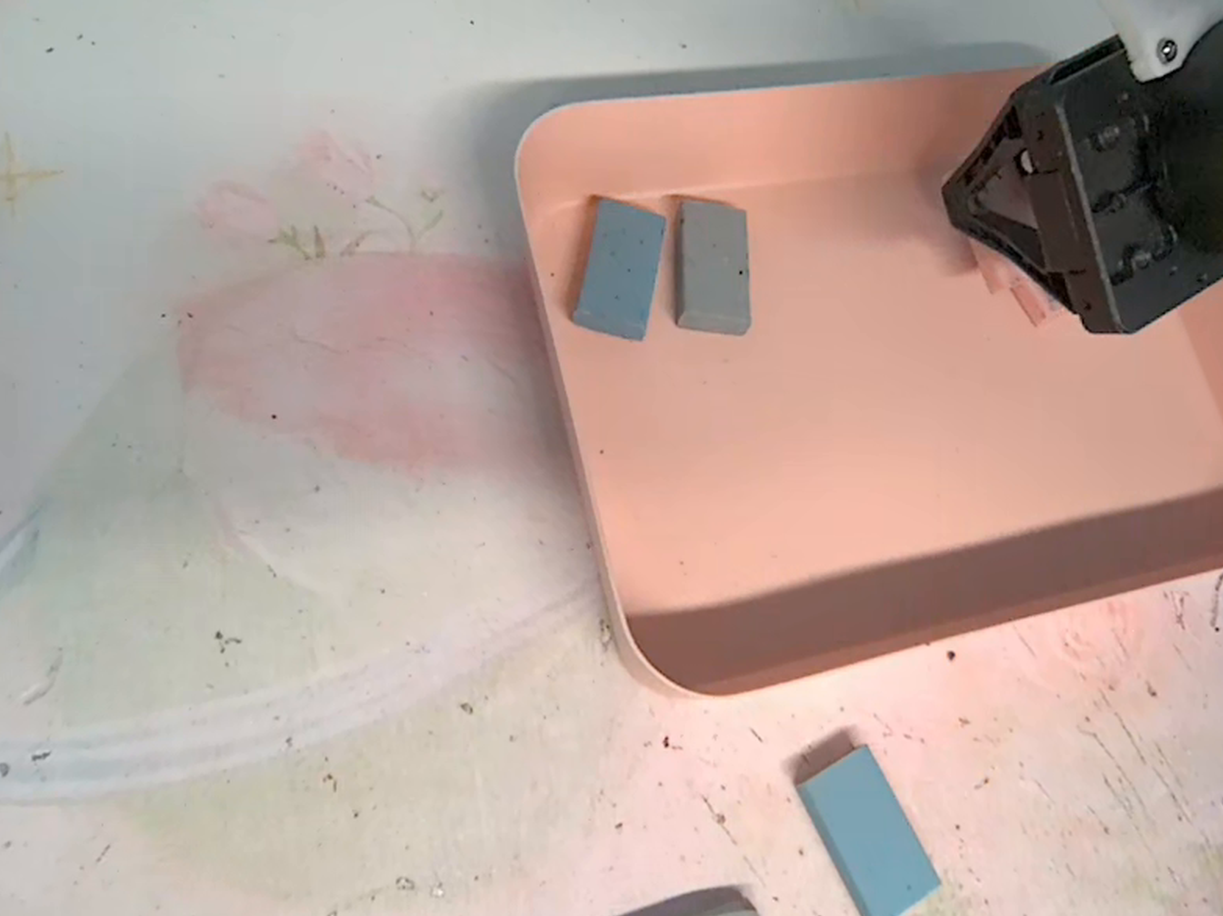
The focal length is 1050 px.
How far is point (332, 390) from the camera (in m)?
0.336
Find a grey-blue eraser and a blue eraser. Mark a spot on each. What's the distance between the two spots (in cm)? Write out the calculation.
Grey-blue eraser: pixel (626, 232), depth ≈ 37.2 cm
Blue eraser: pixel (876, 851), depth ≈ 31.5 cm
Difference across the image ≈ 19.9 cm
Depth difference = 37.2 - 31.5 = 5.7 cm
Straight-line distance = sqrt(difference across the image^2 + depth difference^2) = sqrt(19.9^2 + 5.7^2) = 20.7 cm
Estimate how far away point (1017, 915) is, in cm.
32.5
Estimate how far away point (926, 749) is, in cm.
33.7
